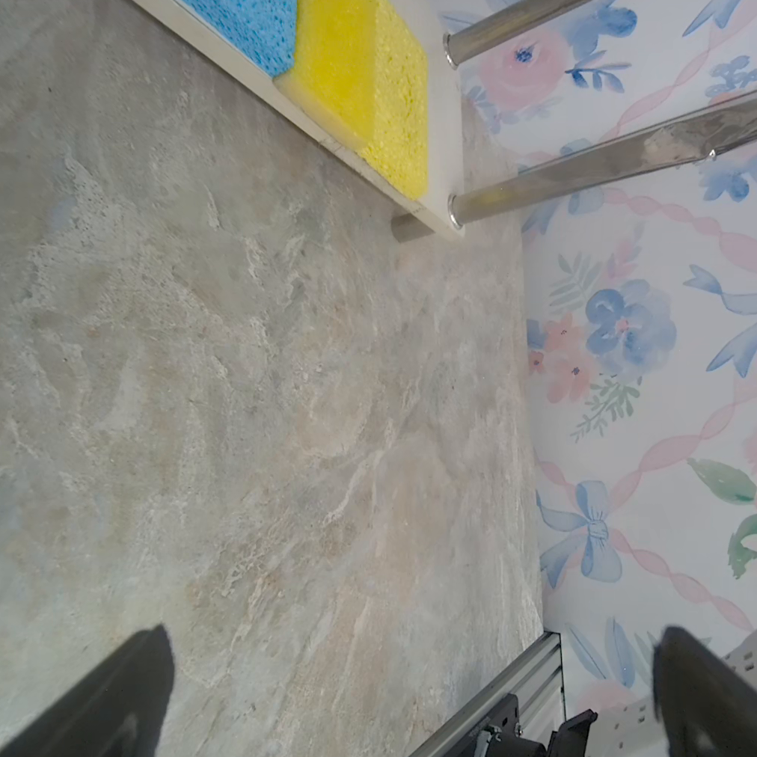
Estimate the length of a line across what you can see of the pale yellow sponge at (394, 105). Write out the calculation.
True span ≈ 12.5 cm
Edges: (393, 185), (396, 14)
Span in pixels = sqrt((396 - 393)^2 + (185 - 14)^2) = 171 px
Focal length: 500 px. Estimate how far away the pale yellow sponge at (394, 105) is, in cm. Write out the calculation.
Depth = focal length * true span / span in pixels = 500 * 12.5 / 171 = 36.5 cm
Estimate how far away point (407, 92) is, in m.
0.39
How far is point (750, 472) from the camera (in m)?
0.69
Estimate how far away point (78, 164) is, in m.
0.25
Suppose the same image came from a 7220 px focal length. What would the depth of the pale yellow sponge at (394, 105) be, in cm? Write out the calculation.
Depth = focal length * true span / span in pixels = 7220 * 12.5 / 171 = 527.8 cm
